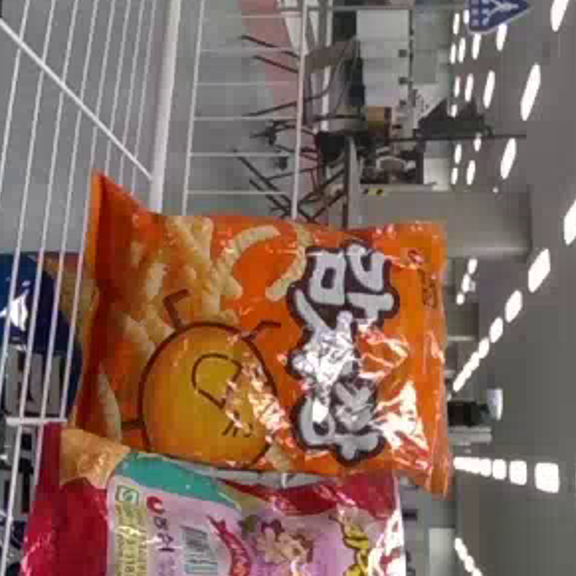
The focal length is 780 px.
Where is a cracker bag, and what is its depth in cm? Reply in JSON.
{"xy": [262, 345], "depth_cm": 42.8}
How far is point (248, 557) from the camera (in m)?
0.385
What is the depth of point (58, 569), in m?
0.344
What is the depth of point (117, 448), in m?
0.385
